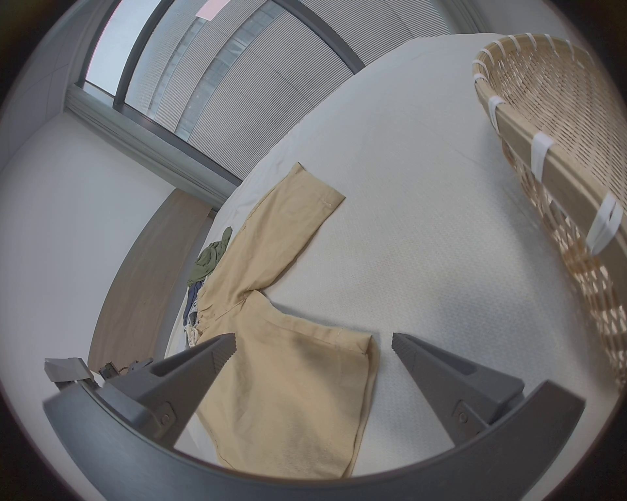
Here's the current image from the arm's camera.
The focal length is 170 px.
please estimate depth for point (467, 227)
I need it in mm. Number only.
86
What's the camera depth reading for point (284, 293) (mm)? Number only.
198
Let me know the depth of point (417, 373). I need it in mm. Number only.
61
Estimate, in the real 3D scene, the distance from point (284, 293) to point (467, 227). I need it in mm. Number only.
187
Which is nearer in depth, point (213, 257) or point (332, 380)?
point (332, 380)
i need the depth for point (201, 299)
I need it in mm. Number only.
396
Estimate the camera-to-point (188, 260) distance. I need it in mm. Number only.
1079
